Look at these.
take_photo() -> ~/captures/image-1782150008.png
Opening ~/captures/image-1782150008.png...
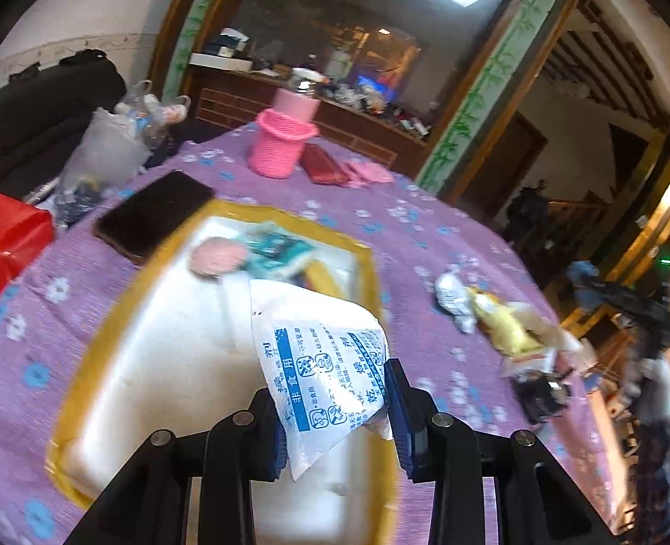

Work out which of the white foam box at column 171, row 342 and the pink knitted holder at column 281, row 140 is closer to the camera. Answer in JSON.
{"value": "white foam box"}
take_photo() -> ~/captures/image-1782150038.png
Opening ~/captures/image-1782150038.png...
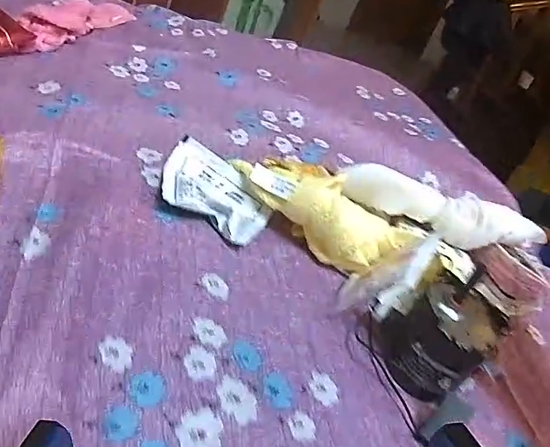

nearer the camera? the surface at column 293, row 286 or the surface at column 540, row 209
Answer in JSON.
{"value": "surface at column 540, row 209"}
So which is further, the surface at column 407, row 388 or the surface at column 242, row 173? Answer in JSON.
{"value": "surface at column 242, row 173"}
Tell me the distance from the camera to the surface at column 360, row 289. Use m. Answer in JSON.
{"value_m": 0.323}
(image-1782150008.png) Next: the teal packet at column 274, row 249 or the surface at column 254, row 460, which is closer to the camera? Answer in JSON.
{"value": "surface at column 254, row 460"}
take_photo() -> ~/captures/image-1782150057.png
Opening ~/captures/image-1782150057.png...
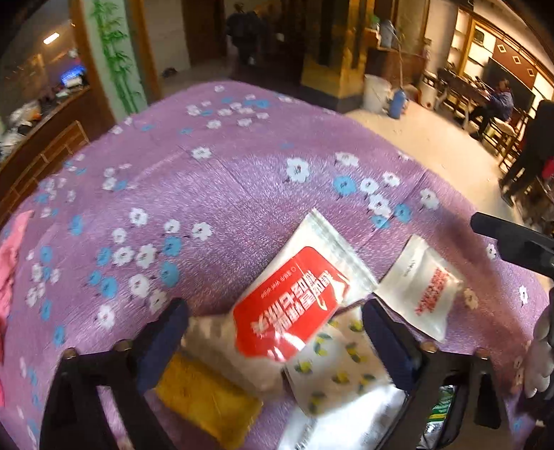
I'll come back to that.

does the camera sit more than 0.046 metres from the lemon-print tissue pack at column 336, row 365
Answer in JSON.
{"value": true}
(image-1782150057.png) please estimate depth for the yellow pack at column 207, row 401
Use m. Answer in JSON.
{"value_m": 0.087}
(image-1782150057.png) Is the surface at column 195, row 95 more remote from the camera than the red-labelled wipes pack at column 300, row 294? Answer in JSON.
{"value": true}
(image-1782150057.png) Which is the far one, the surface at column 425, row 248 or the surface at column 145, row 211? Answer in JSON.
{"value": "surface at column 145, row 211"}
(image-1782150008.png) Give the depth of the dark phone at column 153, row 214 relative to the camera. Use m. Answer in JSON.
{"value_m": 0.245}
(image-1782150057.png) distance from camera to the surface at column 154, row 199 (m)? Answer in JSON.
{"value_m": 0.203}
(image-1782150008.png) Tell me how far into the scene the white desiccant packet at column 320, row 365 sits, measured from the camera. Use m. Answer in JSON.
{"value_m": 0.099}
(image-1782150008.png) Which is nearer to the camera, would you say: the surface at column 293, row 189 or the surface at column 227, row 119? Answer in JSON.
{"value": "surface at column 293, row 189"}
